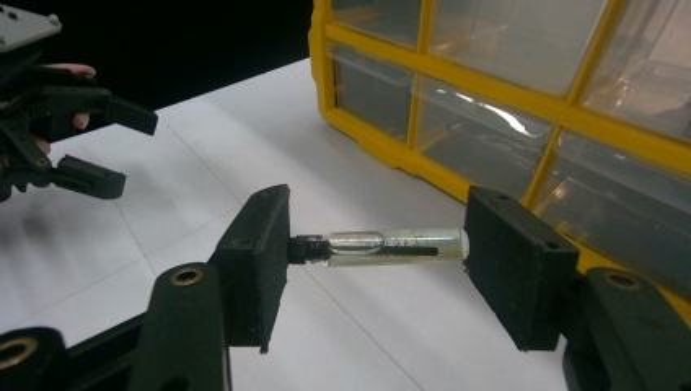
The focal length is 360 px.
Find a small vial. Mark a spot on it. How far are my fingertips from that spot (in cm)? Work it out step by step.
Where the fingertips would meet: pixel (372, 215), depth ≈ 11.2 cm
Small vial: pixel (391, 245), depth ≈ 8.4 cm
Ahead = object depth − fingertip depth = 8.4 − 11.2 = -2.8 cm
Right of the fingertips ≈ 0.2 cm
Down from the fingertips ≈ 0.5 cm
Straight-line distance = √(ahead² + right² + down²) = √((-2.8)² + 0.2² + 0.5²) = 2.9 cm
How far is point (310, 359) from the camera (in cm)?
22.9
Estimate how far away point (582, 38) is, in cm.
20.1
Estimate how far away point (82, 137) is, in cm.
42.1
